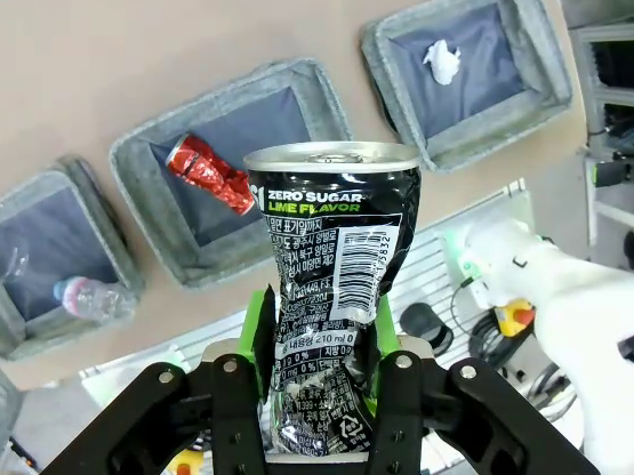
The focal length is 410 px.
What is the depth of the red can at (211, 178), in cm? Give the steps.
Actual size ≈ 4.4 cm
Edge pixels: (204, 189), (223, 161)
Size in the image = √((223 − 204)² + (189 − 161)²) = 34 px
Distance from the camera = focal length × actual size / size in the image = 410 × 4.4 / 34 = 53.1 cm
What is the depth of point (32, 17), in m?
0.458
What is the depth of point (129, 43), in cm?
49.7
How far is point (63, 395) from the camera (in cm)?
162.1
